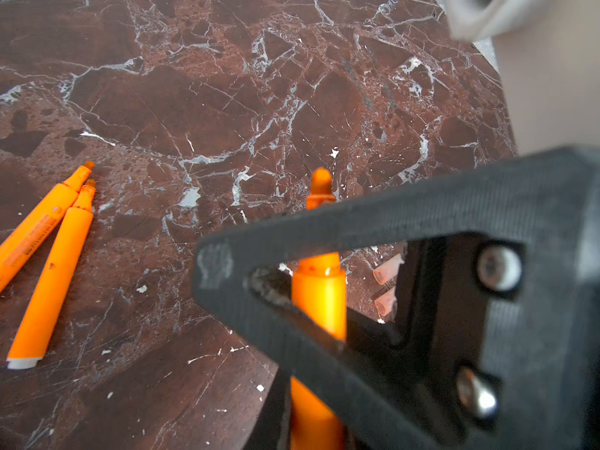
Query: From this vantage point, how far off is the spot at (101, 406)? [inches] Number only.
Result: 6.9
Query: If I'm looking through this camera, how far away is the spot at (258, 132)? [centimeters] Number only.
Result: 27.3
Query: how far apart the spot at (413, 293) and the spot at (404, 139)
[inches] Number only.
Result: 11.6
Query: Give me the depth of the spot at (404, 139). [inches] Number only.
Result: 12.6
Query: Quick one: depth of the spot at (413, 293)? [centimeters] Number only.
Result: 7.5
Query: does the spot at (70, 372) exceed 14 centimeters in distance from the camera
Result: yes
